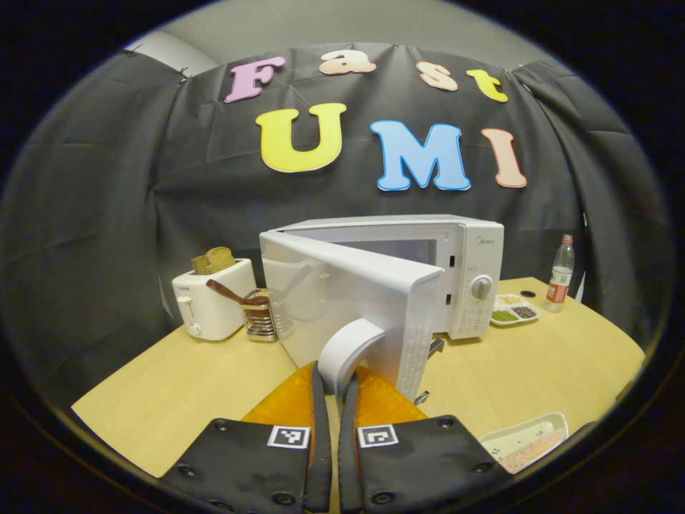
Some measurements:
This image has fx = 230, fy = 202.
Operator: If I'm looking through this camera, how far away is the spot at pixel <461, 392>? (in millimetres)
Robot: 270 millimetres
Operator: camera distance: the spot at pixel <144, 287> less than the spot at pixel <374, 277>? Return a boolean.
Robot: false
Operator: Farther one, the spot at pixel <479, 354> or the spot at pixel <341, 213>?
Robot: the spot at pixel <341, 213>
Operator: What's the depth of the spot at pixel <399, 160> in this frame? (in millimetres)
Robot: 738 millimetres
Operator: distance from camera to the spot at pixel <139, 210>? (in millimetres)
Robot: 621 millimetres
